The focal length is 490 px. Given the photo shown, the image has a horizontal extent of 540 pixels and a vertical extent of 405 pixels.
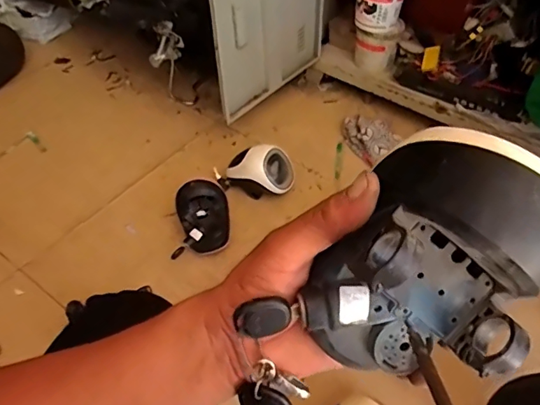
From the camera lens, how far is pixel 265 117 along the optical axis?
1.32 meters

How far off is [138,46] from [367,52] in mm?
705

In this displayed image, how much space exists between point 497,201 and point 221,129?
44.46 inches

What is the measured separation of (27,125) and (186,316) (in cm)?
122.3

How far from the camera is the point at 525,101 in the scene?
1097 mm

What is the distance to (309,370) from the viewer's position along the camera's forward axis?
306mm

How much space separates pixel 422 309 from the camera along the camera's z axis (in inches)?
10.42

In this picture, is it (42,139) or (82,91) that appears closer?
(42,139)

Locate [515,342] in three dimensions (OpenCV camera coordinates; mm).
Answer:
(120, 68, 237)

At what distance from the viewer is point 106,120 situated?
1375 mm

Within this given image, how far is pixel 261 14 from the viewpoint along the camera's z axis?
111.4 cm

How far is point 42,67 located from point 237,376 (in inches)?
57.70

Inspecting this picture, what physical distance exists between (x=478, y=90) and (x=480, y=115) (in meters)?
0.06

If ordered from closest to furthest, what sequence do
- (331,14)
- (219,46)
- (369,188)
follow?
(369,188)
(219,46)
(331,14)

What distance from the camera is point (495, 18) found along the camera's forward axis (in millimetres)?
1110

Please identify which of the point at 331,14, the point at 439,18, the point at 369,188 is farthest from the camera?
the point at 331,14

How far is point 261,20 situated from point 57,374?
3.204ft

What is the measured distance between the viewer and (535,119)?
1.09 meters

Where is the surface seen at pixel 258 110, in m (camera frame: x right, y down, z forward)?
(-0.031, -0.249, 1.334)

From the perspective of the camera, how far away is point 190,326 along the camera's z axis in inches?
11.68

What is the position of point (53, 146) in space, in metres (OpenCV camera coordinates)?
(-0.570, -0.147, 1.322)
